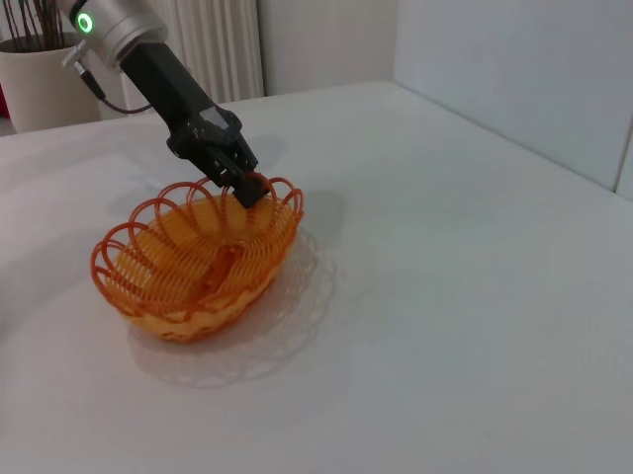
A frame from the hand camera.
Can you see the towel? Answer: No.
At which pixel can you see the basket, and how far away, in centimetres? Answer: [199, 261], 44.1 cm
In this image, which is closer: the point at [315, 17] or the point at [488, 321]? Answer: The point at [488, 321].
